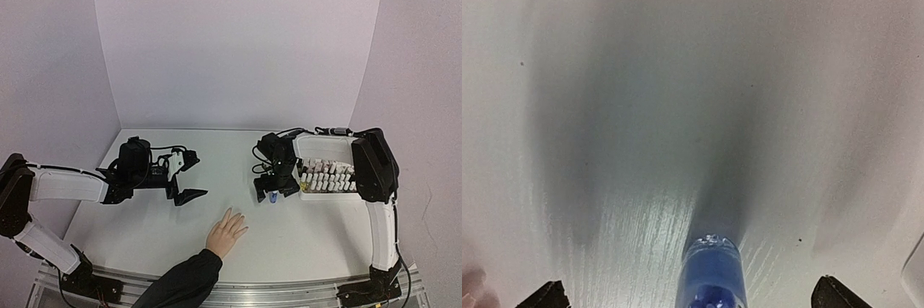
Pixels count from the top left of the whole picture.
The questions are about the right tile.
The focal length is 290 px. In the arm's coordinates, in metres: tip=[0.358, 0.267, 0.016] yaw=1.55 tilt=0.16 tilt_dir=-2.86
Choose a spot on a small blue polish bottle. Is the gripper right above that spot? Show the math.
Small blue polish bottle: at (712, 301)
Going straight down, the gripper lands at: (691, 268)
Error right in the picture ≈ 0.008 m
Error up in the picture ≈ 0.019 m, ignoring height (the point only appears below the landing spot because of the viewpoint)
Picture right, in the arm's axes = (cos(yaw), sin(yaw)) = (cos(1.55), sin(1.55)) = (0.021, 1.000)
Picture up, in the arm's axes = (-sin(yaw), cos(yaw)) = (-1.000, 0.021)
Move = error right · picture right + error up · picture up = 0.008 · (0.021, 1.000) + 0.019 · (-1.000, 0.021) = (-0.019, 0.008) m
Goal = tip + move = (0.358, 0.267) + (-0.019, 0.008) = (0.339, 0.275) m
Distance to move = √((-0.019)² + 0.008²) = 0.021 m
Lined up (within 0.02 m)? 0.021 ≥ 0.02, so no
